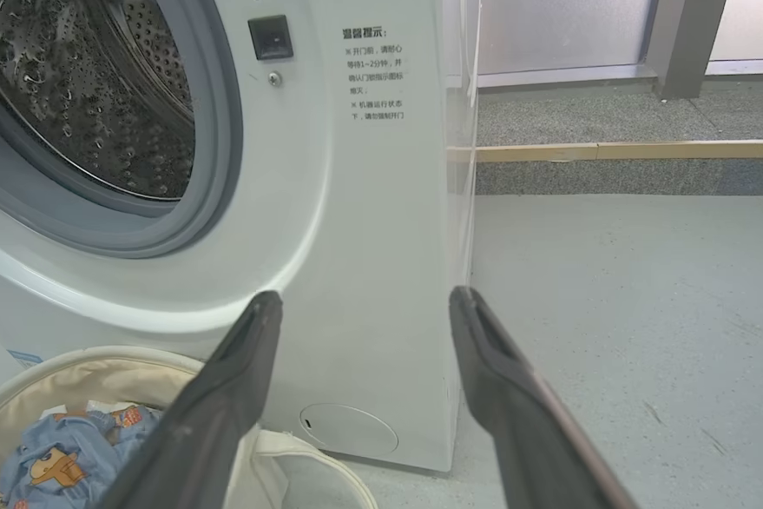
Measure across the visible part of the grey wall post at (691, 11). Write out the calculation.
True span ≈ 14.6 cm
Endpoints: (655, 2), (721, 20)
Apparent span = √((721 − 655)² + (20 − 2)²) = 68 px
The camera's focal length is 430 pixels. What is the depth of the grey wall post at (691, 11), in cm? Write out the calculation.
Distance = focal length × true span ÷ apparent span = 430 × 14.6 ÷ 68 = 92.3 cm
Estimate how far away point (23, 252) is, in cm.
43.3
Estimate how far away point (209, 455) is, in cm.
6.7
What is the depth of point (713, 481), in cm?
46.2
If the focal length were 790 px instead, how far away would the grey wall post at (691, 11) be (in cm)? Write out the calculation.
Distance = focal length × true span ÷ apparent span = 790 × 14.6 ÷ 68 = 169.6 cm
